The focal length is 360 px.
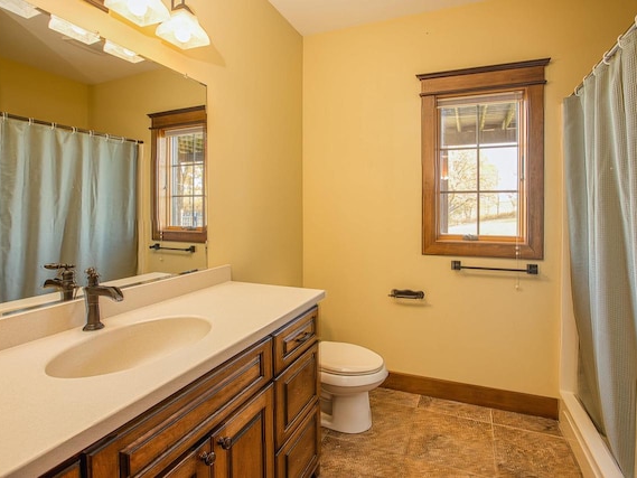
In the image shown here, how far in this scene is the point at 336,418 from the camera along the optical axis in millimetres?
2107

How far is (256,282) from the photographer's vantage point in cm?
220

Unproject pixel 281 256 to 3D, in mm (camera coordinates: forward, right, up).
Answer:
(2490, -255, -124)

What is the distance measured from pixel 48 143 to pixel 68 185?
14 centimetres

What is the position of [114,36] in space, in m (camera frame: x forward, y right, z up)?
(1.34, -0.76, 0.76)

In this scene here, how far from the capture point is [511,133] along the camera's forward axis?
90.0 inches

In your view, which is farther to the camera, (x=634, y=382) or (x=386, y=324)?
(x=386, y=324)

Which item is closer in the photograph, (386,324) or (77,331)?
(77,331)

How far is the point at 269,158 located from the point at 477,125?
136 centimetres

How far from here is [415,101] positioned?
8.00 feet

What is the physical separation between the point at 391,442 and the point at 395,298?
36.1 inches

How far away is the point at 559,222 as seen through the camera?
217 cm

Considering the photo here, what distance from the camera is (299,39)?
2704 millimetres

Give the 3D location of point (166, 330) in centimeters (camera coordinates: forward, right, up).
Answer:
(127, -54, -33)

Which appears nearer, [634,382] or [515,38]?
[634,382]

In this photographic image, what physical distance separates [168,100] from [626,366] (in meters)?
2.13

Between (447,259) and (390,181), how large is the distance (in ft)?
2.14

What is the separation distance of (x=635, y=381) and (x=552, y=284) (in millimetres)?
978

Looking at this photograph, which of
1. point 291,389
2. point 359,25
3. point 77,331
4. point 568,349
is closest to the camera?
point 77,331

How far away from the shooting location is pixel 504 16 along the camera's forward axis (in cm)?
224

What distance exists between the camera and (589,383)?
1875mm

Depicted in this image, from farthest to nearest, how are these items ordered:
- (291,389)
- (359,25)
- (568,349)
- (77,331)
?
(359,25) → (568,349) → (291,389) → (77,331)

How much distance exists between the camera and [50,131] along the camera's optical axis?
1168mm
